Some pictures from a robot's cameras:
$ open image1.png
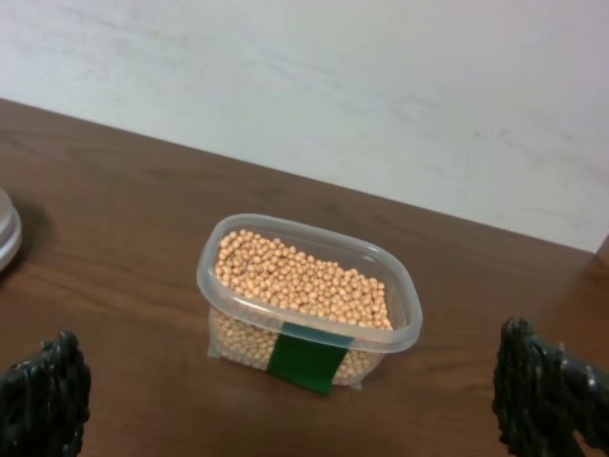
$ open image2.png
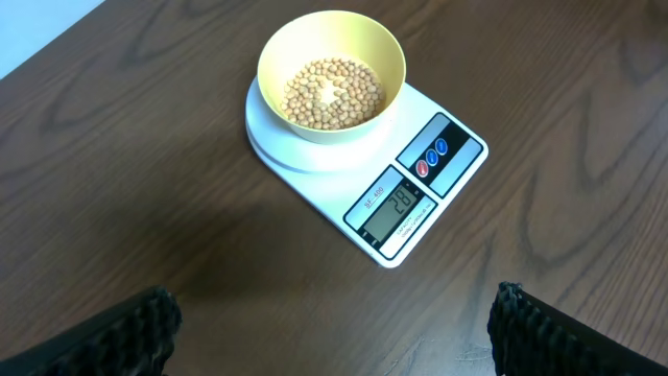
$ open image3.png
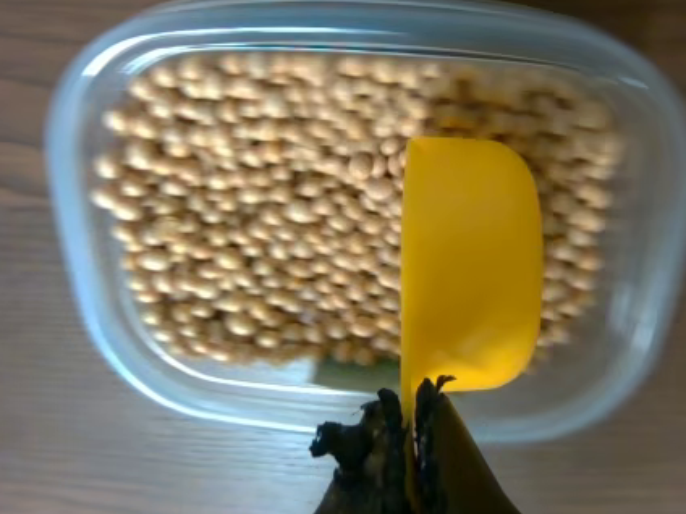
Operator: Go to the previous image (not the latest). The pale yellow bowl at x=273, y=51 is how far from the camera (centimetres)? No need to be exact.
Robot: 29 centimeters
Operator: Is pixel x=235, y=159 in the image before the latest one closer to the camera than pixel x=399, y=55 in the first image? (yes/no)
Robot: yes
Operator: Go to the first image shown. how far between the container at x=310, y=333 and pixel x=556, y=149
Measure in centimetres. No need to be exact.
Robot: 56 centimeters
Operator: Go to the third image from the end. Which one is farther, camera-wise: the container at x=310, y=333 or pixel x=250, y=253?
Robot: pixel x=250, y=253
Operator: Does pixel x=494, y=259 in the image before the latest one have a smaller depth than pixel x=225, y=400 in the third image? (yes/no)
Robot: no
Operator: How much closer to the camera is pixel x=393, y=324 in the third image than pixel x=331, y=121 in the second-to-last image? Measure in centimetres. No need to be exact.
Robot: 12 centimeters
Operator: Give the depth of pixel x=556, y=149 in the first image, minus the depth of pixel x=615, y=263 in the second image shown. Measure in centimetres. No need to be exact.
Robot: 34 centimeters
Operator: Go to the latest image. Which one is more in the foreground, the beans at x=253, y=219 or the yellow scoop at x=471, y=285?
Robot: the yellow scoop
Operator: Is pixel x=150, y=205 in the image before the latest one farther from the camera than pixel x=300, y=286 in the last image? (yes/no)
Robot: yes
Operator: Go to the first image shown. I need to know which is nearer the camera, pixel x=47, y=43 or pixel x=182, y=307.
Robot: pixel x=182, y=307
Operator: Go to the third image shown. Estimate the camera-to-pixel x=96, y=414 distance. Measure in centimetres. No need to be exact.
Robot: 27 centimeters
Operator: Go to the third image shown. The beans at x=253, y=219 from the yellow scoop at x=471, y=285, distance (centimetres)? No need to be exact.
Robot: 8 centimeters
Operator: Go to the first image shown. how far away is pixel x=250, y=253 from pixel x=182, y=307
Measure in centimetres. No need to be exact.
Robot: 8 centimeters
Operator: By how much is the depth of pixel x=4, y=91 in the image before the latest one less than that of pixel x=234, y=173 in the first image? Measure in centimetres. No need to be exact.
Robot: 18 centimeters
